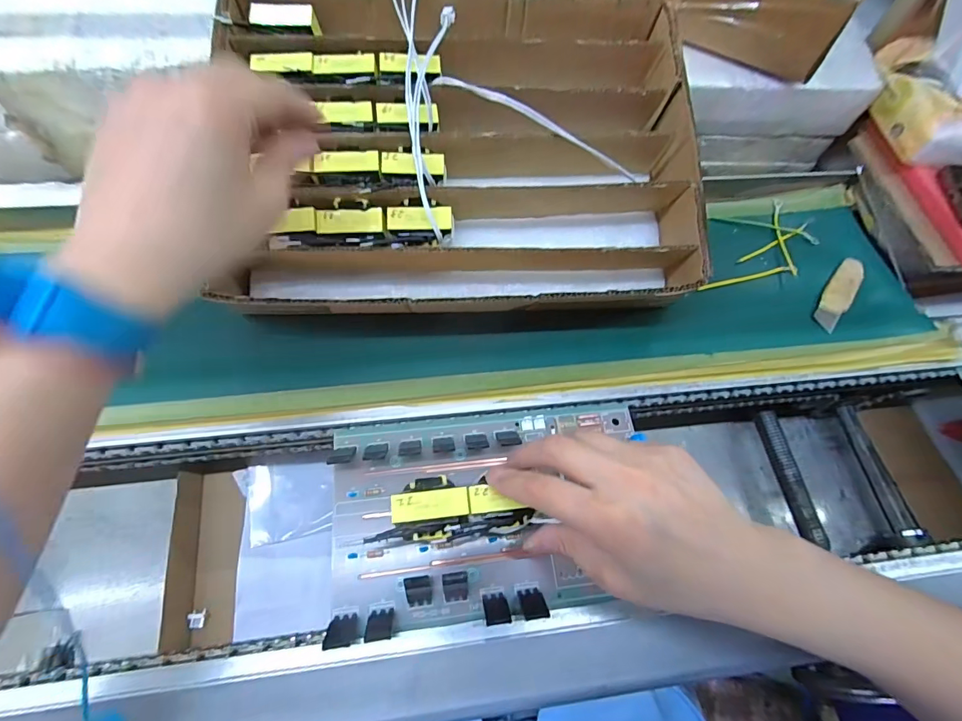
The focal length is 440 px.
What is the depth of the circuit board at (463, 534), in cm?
28.8
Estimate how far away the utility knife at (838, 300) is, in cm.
38.9
